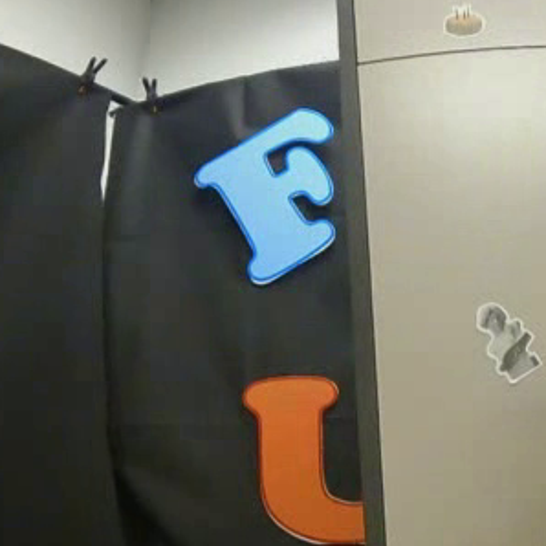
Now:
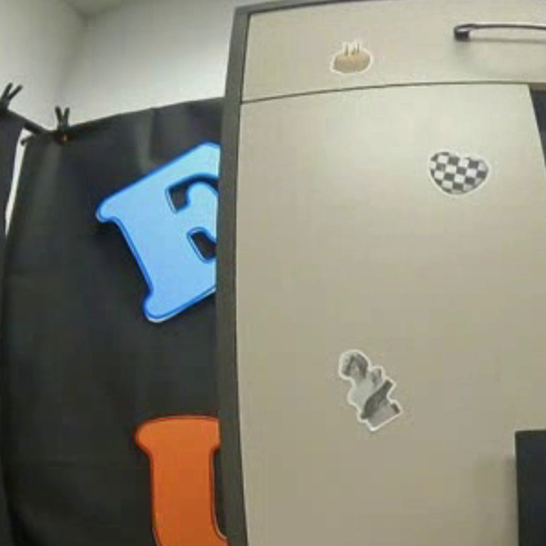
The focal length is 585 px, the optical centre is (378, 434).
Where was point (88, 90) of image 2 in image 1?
[171, 62]
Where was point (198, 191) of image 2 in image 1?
[297, 155]
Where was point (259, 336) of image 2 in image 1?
[392, 290]
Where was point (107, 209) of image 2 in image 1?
[204, 176]
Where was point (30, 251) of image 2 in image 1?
[128, 219]
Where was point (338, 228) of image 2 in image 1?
[469, 184]
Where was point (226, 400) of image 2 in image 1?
[360, 354]
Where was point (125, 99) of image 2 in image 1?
[212, 70]
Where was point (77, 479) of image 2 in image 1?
[184, 443]
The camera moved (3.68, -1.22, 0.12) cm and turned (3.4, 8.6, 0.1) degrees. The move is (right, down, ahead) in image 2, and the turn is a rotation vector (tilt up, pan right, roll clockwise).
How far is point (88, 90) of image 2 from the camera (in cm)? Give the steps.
In image 1: (171, 62)
Lens distortion: too large to triangulate
Depth by eye ≈ 102.7 cm
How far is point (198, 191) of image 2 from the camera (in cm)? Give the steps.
In image 1: (297, 155)
Lens distortion: too large to triangulate
Depth by eye ≈ 91.9 cm
